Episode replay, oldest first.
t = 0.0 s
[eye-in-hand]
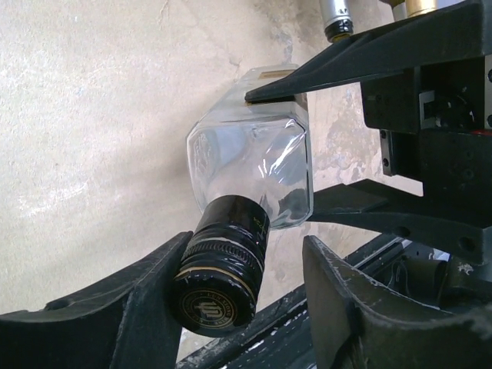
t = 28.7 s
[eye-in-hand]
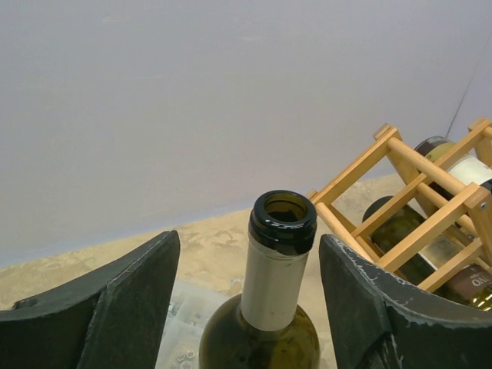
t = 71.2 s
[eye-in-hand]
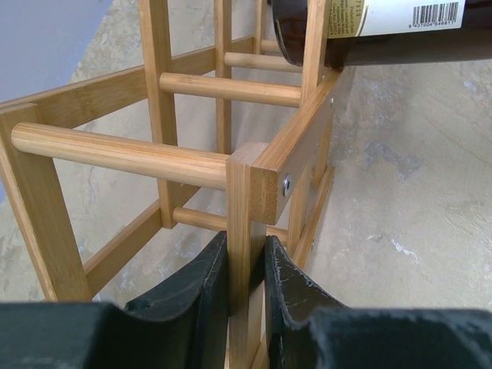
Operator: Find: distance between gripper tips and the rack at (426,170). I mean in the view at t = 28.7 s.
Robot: 0.231 m
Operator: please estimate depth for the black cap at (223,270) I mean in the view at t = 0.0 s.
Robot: 0.107 m
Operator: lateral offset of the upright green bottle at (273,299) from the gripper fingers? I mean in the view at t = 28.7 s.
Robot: right: 0.011 m
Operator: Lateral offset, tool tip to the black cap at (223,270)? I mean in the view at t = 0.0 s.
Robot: left: 0.006 m
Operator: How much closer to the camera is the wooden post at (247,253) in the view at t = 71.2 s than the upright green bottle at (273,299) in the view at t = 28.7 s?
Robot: 0.040 m
